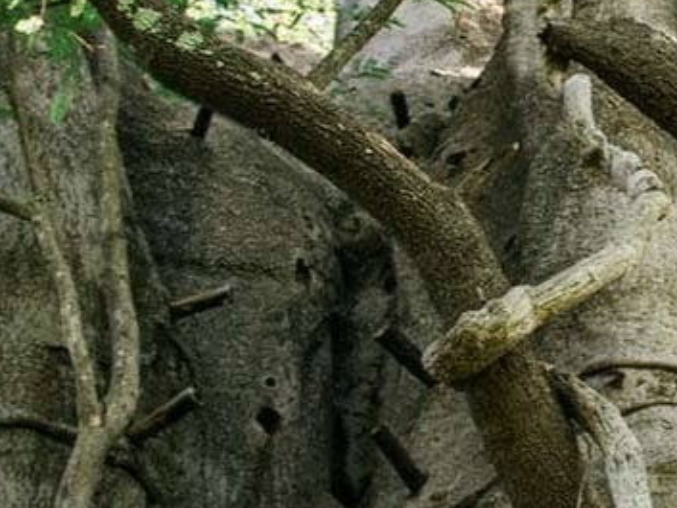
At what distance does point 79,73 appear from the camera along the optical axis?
406 centimetres

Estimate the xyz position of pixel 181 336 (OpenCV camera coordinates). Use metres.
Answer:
(-0.38, 0.20, 3.81)

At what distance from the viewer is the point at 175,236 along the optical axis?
4.09 metres

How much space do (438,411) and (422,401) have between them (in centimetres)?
12

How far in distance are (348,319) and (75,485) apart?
1.26 m

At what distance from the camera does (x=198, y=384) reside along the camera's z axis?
370 cm

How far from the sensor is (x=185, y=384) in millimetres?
3674

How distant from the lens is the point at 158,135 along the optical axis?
172 inches

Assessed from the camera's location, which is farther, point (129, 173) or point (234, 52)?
point (129, 173)

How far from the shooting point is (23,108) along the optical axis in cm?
392

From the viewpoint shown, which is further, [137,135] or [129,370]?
[137,135]

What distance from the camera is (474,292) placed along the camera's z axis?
266 cm

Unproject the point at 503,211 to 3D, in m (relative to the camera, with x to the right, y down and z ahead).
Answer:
(0.42, -0.11, 3.90)

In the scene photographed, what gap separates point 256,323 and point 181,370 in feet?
0.95

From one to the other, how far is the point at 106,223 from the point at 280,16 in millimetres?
1979

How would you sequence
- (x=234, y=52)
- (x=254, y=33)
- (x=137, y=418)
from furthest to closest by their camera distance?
(x=254, y=33) → (x=137, y=418) → (x=234, y=52)

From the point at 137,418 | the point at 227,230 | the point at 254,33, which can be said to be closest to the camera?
the point at 137,418

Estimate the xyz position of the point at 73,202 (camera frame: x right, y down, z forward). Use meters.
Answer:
(-0.64, -0.13, 3.82)

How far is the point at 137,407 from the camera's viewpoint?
3.47m

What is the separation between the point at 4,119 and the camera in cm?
401

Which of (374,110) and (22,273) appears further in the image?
(374,110)

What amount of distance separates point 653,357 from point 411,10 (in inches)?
113

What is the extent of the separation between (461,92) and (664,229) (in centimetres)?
140
